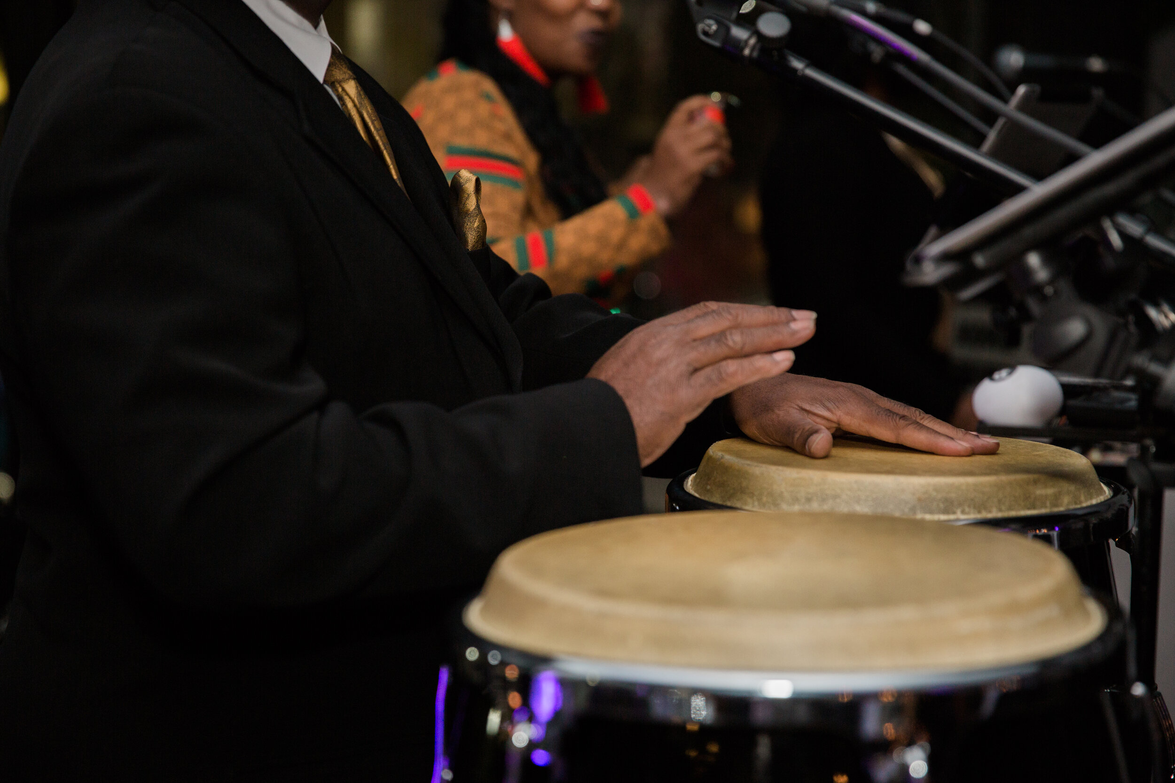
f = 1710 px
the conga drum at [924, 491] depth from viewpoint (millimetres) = 1092
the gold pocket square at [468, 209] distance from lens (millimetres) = 1297
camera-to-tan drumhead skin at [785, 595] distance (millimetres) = 892
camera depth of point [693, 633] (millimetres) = 868
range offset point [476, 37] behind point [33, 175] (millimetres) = 968
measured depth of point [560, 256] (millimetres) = 1761
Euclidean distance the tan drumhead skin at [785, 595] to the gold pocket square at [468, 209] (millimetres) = 512
